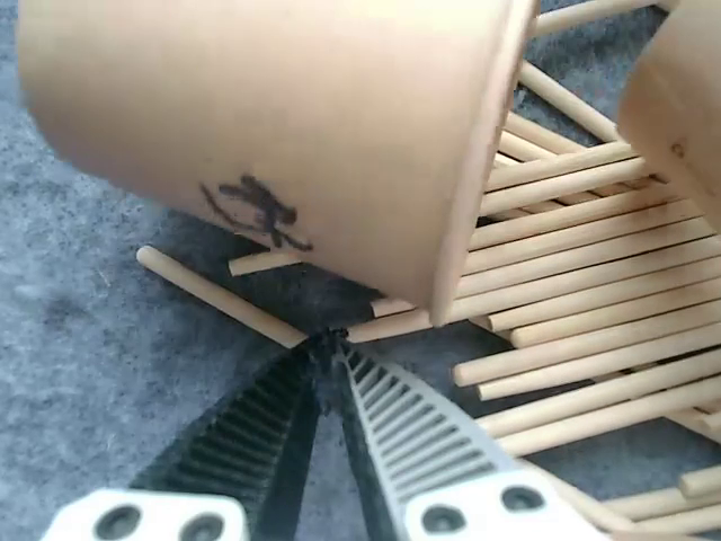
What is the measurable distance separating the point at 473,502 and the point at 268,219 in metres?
0.05

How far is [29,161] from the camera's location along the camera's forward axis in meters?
0.14

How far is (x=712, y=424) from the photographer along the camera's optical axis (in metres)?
0.13

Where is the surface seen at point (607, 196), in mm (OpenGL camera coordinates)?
(67, 20, -138)

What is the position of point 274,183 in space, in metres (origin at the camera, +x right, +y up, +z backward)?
(-0.014, 0.014, -0.081)

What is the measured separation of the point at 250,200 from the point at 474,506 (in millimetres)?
58

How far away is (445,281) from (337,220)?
0.066 feet

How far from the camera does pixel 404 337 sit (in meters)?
0.14

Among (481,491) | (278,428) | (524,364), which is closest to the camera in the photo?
(481,491)

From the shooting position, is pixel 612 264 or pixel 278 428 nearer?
pixel 278 428

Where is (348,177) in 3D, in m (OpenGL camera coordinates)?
(-0.002, 0.014, -0.076)

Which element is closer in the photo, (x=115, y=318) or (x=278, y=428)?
(x=278, y=428)

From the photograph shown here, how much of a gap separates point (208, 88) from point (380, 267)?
39 mm

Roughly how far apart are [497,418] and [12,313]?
0.427 ft

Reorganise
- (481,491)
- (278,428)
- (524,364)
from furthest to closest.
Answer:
(524,364) > (278,428) > (481,491)

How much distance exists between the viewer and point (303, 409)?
0.10m

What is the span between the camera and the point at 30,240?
0.14 meters

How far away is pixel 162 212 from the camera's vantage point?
0.14 metres

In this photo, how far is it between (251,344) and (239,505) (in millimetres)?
64

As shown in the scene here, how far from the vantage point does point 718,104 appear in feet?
0.30

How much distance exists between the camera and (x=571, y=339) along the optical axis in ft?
0.43

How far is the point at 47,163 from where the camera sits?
5.65 inches
